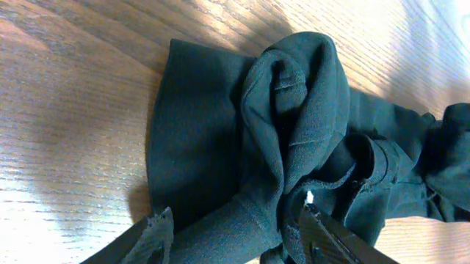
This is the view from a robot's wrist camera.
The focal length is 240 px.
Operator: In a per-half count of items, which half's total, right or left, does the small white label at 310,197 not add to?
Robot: left
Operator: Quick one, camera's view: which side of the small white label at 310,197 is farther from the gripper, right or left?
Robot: right
